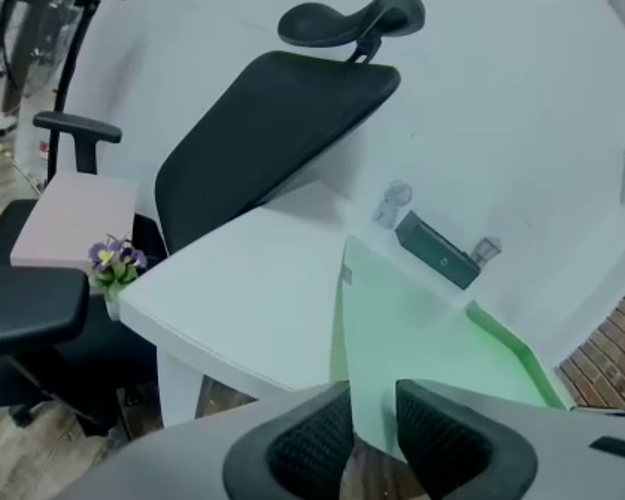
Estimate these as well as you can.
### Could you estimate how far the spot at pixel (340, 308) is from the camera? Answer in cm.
About 18.4 centimetres.

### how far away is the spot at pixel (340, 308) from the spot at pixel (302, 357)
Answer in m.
About 0.058 metres.

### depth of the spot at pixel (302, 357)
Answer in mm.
About 140 millimetres.

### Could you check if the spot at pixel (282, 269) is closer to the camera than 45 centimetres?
Yes.

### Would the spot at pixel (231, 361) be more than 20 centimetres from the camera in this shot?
No.

